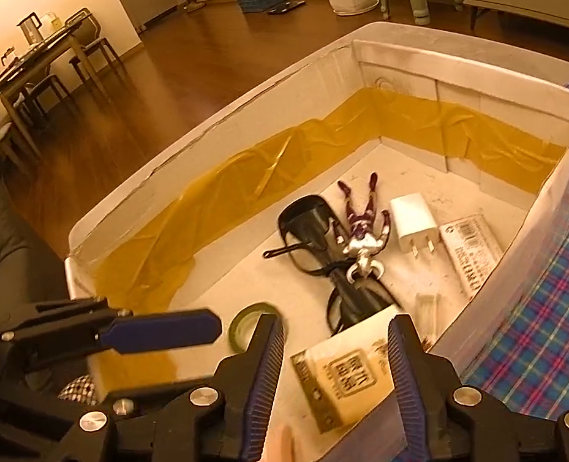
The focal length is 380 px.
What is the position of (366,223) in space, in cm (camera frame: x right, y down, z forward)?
(6.5, -0.6, 29.3)

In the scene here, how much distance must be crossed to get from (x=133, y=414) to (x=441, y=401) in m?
0.089

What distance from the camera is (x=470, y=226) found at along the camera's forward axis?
25.9 cm

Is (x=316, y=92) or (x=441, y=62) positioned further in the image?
(x=316, y=92)

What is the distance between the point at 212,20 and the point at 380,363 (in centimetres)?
398.4

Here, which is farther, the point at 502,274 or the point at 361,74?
the point at 361,74

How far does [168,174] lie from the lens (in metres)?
0.278

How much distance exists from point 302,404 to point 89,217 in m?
0.471

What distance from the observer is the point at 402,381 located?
3.67 inches

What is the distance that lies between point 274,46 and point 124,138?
1.048 m

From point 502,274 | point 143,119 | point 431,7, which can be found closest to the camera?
point 502,274

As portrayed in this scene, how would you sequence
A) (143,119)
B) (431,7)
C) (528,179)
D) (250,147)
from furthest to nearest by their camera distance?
(143,119), (431,7), (250,147), (528,179)

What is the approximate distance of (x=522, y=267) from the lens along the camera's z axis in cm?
14.4

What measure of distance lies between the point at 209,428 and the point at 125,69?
410.3cm

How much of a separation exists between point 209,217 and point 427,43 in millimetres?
463

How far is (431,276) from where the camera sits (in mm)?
264

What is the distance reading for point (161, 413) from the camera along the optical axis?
74 millimetres

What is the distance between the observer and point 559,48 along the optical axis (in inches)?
44.98

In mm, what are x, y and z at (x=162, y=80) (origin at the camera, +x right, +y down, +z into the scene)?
(-923, -1090, 2524)

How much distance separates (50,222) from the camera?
1756mm

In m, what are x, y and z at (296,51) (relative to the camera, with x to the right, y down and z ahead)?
(0.043, -0.990, 1.926)

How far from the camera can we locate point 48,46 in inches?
94.17

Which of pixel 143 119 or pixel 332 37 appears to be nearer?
pixel 332 37
